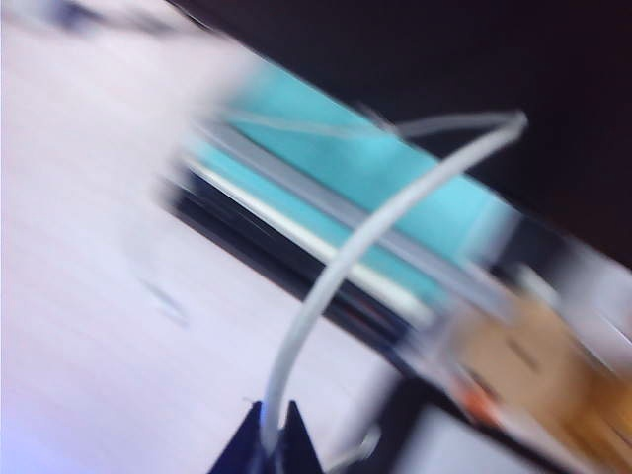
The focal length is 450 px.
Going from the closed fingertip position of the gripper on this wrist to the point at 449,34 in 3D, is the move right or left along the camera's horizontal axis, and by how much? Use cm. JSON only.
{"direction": "right", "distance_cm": 7.5}

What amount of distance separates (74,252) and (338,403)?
0.30 meters

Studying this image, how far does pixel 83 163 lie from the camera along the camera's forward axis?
18.66 inches

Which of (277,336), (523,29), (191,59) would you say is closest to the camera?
(523,29)

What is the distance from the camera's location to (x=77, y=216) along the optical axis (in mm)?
456

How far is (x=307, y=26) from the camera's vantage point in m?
0.28

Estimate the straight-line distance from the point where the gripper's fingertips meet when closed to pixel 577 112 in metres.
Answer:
0.22

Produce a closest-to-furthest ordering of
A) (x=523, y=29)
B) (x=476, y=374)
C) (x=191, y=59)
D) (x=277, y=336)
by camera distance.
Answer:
(x=523, y=29) → (x=476, y=374) → (x=277, y=336) → (x=191, y=59)

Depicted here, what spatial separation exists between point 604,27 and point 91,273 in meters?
0.45

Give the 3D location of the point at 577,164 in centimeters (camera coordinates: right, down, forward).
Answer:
(14.7, -4.1, 25.9)

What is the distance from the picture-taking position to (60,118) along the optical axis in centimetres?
48.7

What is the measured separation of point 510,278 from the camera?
43.7 cm

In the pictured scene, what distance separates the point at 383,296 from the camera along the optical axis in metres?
0.41

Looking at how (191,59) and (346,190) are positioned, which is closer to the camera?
(346,190)

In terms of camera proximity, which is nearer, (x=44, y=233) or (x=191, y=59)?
(x=44, y=233)

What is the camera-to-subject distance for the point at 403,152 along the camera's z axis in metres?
0.41

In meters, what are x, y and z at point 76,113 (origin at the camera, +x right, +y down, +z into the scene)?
(-0.266, -0.133, 0.491)

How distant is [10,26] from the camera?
0.52 m

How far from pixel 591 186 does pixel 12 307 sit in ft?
1.59

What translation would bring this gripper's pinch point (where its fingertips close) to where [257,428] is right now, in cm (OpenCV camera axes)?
(-0.3, -0.1, -1.0)

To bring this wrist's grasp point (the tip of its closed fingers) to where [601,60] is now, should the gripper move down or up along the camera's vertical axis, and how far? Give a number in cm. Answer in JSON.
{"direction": "up", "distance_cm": 11.5}

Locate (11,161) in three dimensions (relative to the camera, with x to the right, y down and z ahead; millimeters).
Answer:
(-321, -77, 465)

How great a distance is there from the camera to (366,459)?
0.43m

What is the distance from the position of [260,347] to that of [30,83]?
38.4 cm

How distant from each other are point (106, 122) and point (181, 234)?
153mm

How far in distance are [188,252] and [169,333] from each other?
0.08m

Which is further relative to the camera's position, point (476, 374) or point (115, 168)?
point (115, 168)
